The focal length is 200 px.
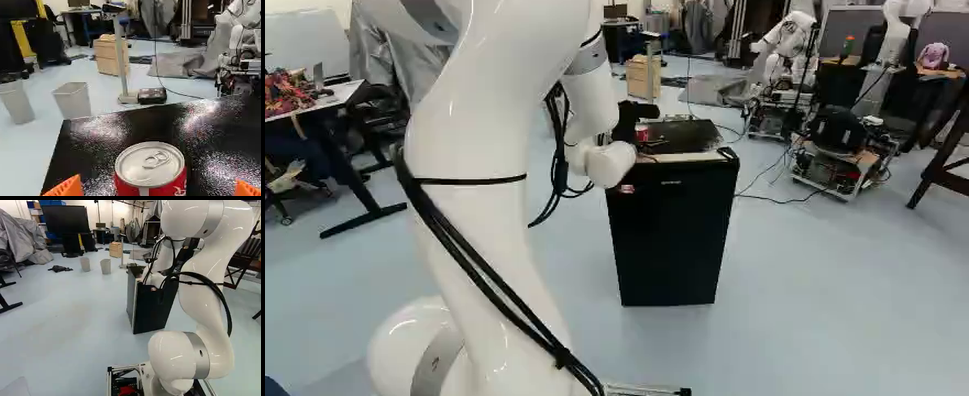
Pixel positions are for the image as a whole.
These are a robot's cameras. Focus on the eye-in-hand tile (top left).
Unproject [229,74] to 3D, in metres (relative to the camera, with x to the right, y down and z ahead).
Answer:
(1.063, -0.259, 2.156)

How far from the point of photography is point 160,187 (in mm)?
130

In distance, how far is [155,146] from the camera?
171 mm

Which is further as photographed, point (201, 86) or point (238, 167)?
point (201, 86)

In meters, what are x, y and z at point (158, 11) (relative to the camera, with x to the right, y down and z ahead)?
(1.025, -2.925, 7.714)

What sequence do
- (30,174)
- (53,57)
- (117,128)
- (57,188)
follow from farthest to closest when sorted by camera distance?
(53,57), (30,174), (117,128), (57,188)

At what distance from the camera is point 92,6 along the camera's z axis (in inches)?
276.16

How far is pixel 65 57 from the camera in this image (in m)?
5.03

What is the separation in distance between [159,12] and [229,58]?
6013 mm

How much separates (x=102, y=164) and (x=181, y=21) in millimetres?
6325

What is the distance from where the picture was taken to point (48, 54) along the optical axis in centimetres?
483.3

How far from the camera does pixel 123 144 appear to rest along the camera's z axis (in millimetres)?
386

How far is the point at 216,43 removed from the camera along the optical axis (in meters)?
2.90

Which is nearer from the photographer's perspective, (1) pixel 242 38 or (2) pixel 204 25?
(1) pixel 242 38

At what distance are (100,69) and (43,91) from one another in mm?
1082

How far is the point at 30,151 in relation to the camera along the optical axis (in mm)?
1852

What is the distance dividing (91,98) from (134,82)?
0.77m
